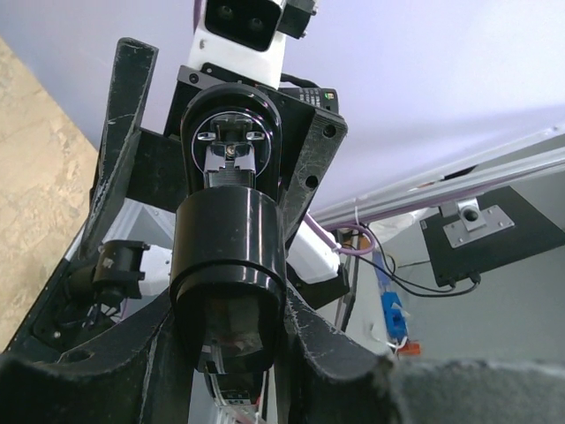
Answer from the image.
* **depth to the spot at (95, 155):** 725 millimetres.
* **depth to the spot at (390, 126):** 765 millimetres.
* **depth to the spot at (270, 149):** 136 millimetres.
